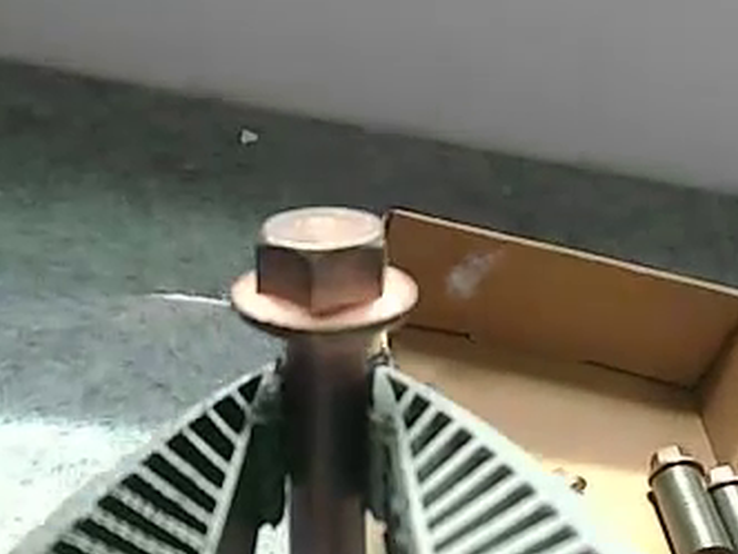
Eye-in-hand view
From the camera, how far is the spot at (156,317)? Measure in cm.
Maybe 37.8 centimeters.
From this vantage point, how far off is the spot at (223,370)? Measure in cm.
That's 36.6 centimeters.
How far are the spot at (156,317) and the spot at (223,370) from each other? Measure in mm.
My estimate is 35 millimeters.
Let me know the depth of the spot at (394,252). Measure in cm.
Its depth is about 38.5 centimeters.
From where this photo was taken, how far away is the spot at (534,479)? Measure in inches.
4.1 inches, roughly.
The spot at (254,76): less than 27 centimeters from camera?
No.
